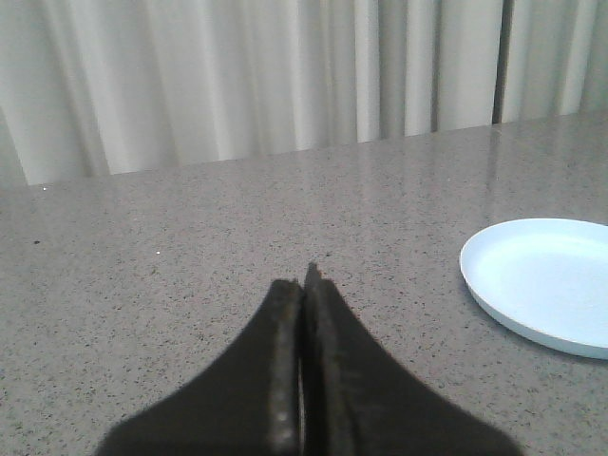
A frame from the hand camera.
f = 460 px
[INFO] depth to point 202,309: 42.1 centimetres
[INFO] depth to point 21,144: 71.1 centimetres
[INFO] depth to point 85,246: 54.7 centimetres
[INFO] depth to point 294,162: 73.4 centimetres
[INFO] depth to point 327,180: 66.0 centimetres
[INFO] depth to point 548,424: 28.9 centimetres
